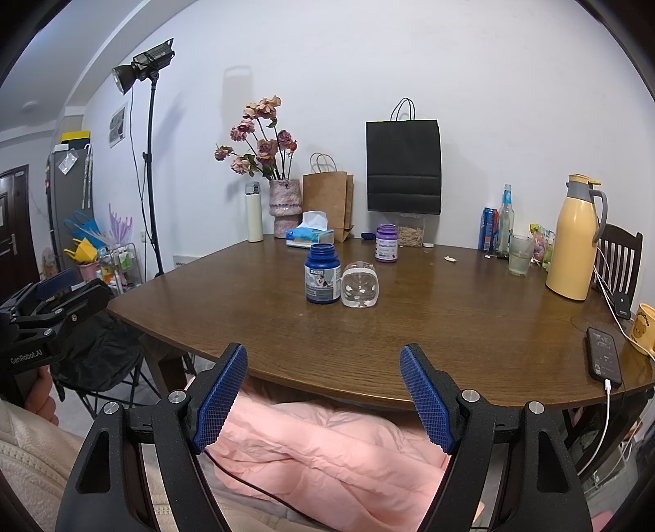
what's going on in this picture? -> a gripper with two blue-padded fingers faces a brown wooden table holding bottles, a vase of flowers, paper bags, a yellow jug and other items in a white-walled room.
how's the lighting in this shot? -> bright and fairly even
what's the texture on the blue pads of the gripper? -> small raised bumps or ridges
Need the camera-distance difference: the surface at (246, 266) minus the blue jar @ (322, 273). Report lengths in cm. Round it. Format: JSON -> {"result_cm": 25}
